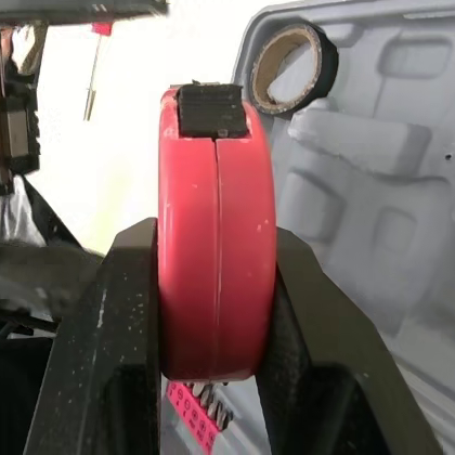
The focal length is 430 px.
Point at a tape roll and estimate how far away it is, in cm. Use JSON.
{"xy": [294, 37], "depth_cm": 18.8}
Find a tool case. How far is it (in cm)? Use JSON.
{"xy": [393, 165], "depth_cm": 14.2}
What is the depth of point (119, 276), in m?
0.069
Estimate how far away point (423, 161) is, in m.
0.136
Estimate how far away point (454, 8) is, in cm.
12.8
